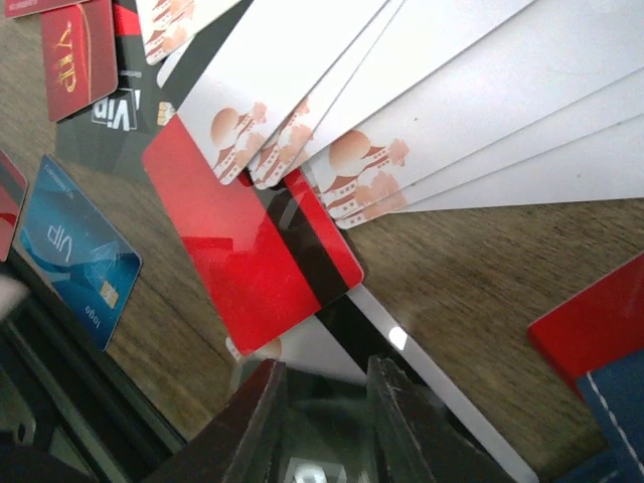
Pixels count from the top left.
If this photo were mirrored left-to-right, would the thin credit card seen at column 272, row 257 then appear to the left of the light blue VIP card seen at column 91, row 264? Return JSON.
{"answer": "yes"}

If you flipped this picture across its horizontal axis, on which side of the light blue VIP card seen at column 91, row 264 would the thin credit card seen at column 272, row 257 be: left or right? Return JSON.
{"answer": "right"}

